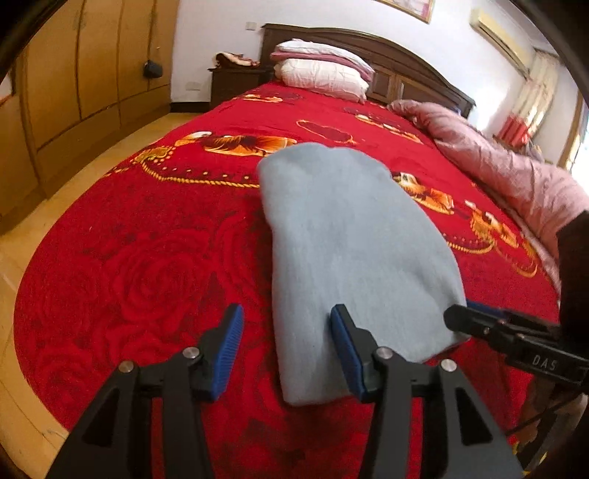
Input: Need depth of the spot at (423, 165) from the camera. Tell me briefly.
Output: The spot at (423, 165) sits about 18.3 in away.
Input: If I drew a straight line from the pants at (352, 250) to the red bed cover at (148, 265), how long would it be? Tell me briefly.
Output: Close to 6.0 in.
Input: How far back from the lens is the pants at (352, 250)? Tell me briefly.
Output: Around 5.9 in.
Input: How much distance lies between the spot at (423, 165) and the spot at (383, 294), point to point? Tell me briefly.
Output: My estimate is 19.9 in.
Input: how far is it the spot at (361, 342) to the spot at (351, 68)
Tell me briefly.
Output: I'd say 61.7 in.
Input: Range to the red bed cover at (148, 265)? Tell me briefly.
Output: Maybe 5.9 in.
